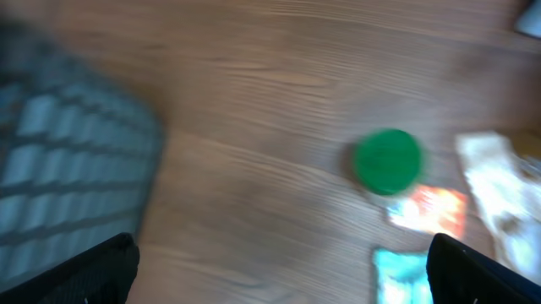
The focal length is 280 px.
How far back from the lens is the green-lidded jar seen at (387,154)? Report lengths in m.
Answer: 0.27 m
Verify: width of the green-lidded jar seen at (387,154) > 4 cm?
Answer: yes
